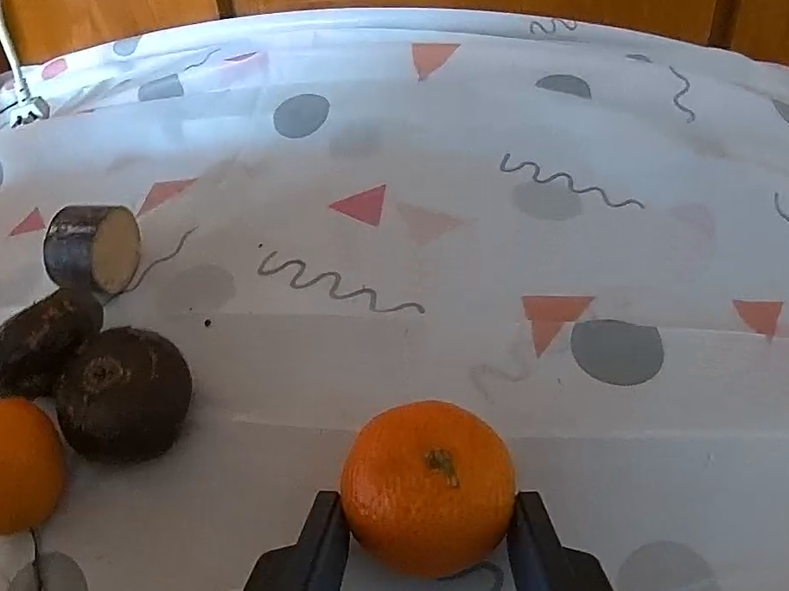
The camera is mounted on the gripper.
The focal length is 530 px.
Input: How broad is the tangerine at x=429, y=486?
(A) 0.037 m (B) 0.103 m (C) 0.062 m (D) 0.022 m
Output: A
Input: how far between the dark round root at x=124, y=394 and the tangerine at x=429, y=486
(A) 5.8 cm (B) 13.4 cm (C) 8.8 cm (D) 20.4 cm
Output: C
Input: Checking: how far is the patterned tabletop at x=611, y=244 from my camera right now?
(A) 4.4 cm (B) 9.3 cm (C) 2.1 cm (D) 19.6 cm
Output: D
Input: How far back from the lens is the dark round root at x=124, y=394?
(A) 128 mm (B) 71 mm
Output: A
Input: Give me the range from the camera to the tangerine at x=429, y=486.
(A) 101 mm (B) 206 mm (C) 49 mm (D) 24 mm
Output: A
